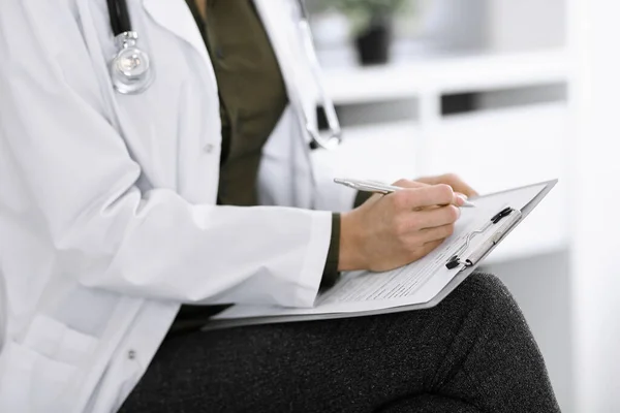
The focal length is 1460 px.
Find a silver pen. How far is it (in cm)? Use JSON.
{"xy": [378, 188], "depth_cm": 136.5}
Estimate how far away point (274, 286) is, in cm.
138.4
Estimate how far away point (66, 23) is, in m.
1.370
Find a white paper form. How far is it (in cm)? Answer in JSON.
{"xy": [403, 277], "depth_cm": 135.9}
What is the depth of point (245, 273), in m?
1.372
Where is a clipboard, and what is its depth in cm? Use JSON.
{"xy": [451, 263], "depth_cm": 129.0}
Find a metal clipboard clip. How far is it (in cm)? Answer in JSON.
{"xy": [490, 242], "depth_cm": 129.3}
